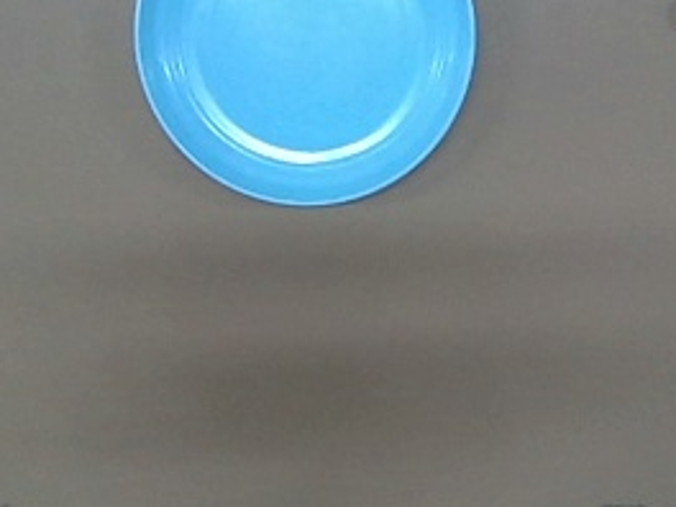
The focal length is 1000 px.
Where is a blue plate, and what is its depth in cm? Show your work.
Pixel: (305, 34)
Endpoints: (134, 35), (477, 35)
Apparent size = 477 − 134 = 343 px
Actual size ≈ 19.8 cm
Distance = focal length × actual size ÷ apparent size = 1000 × 19.8 ÷ 343 = 57.7 cm
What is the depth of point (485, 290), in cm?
62.1
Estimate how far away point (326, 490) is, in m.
0.639
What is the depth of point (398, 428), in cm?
63.3
